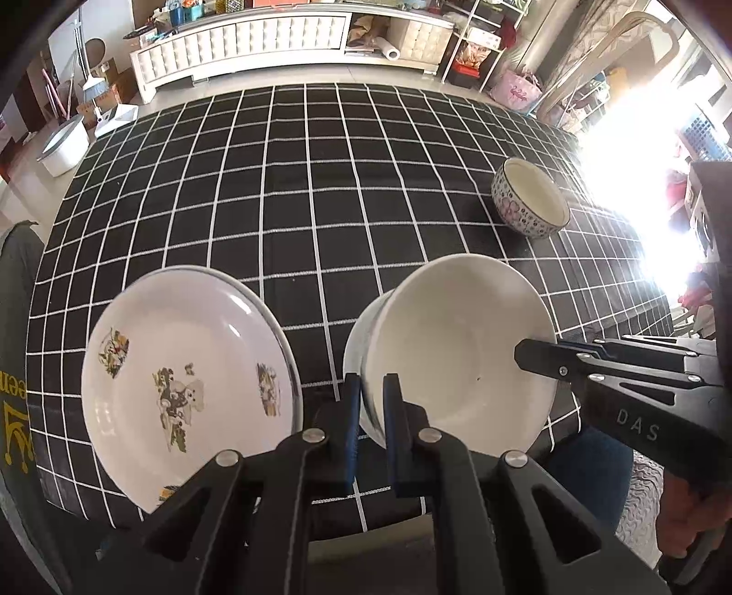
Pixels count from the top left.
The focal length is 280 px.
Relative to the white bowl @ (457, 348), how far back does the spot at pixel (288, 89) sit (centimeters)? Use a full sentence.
Depth-wise, the spot at pixel (288, 89) exceeds the white bowl @ (457, 348) by 17.4 cm.
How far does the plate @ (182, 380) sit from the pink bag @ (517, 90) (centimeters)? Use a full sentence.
The estimated distance from the plate @ (182, 380) to the pink bag @ (517, 90) is 203.4 cm.
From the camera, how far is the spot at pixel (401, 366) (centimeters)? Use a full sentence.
From the lens, the spot at pixel (401, 366) is about 15.4 cm away.
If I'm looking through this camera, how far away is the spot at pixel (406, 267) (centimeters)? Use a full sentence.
The spot at pixel (406, 267) lies at roughly 26.6 cm from the camera.
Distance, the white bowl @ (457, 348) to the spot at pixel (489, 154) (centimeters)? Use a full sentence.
As the crow flies, the white bowl @ (457, 348) to the spot at pixel (489, 154) is 35.6 cm.
